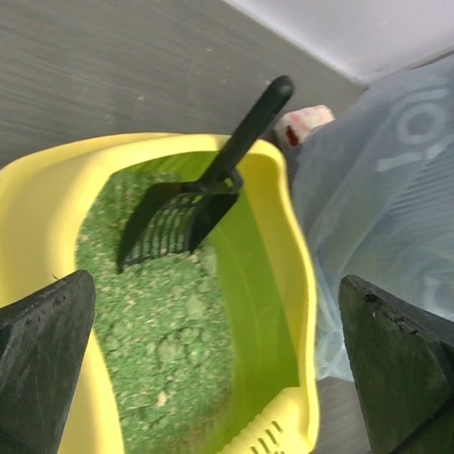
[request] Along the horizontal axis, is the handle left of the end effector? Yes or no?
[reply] no
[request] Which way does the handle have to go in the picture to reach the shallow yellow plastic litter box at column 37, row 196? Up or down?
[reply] down
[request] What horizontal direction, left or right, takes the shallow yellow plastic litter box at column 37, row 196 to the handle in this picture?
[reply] right
